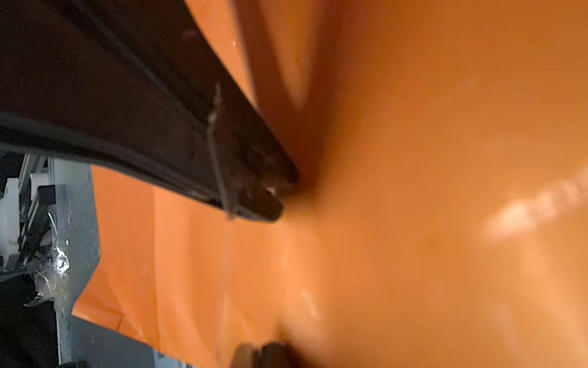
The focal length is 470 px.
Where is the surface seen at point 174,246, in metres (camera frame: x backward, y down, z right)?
(-0.140, 0.016, -0.036)

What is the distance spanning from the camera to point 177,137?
73 millimetres

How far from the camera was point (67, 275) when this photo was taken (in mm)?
657

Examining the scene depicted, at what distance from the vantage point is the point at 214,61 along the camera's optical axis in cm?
7.2

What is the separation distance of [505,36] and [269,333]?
0.242 ft

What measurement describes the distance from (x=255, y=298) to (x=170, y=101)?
53mm

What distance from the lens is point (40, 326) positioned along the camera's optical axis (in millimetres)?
795

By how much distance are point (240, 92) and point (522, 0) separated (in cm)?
4.3

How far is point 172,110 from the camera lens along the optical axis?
2.82 inches

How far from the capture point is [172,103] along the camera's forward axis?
7.1 centimetres

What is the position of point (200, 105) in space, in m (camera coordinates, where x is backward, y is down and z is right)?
(-0.073, -0.012, -0.015)

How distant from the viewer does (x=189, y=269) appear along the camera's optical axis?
0.14 metres

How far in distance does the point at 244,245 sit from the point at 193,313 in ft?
0.11

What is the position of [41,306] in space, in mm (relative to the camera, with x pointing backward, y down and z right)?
(-800, 188, -428)

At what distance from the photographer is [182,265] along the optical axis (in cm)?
13.7

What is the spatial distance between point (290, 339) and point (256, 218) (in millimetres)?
24

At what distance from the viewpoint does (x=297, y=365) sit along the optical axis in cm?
9.8
